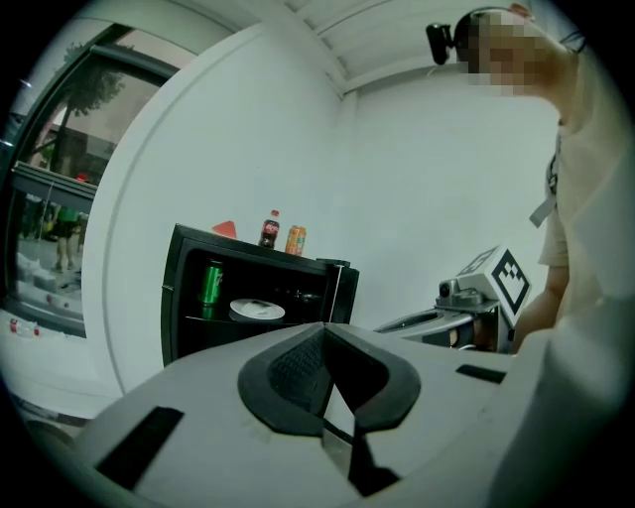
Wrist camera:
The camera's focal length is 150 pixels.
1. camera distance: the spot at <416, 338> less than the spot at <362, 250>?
Yes.
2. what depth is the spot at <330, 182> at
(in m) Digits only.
0.974
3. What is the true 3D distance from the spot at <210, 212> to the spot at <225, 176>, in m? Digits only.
0.163
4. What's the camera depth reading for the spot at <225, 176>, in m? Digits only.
0.510
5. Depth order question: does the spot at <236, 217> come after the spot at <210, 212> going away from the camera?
Yes.
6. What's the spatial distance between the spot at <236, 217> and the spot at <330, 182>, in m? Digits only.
0.675
